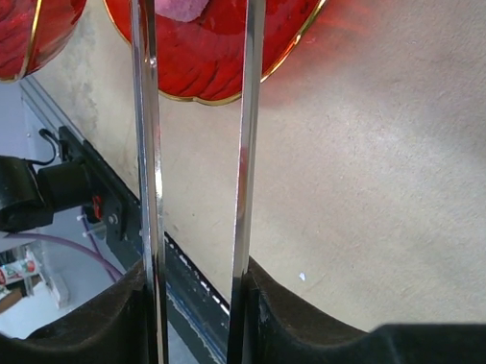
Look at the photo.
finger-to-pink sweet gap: 0.18m
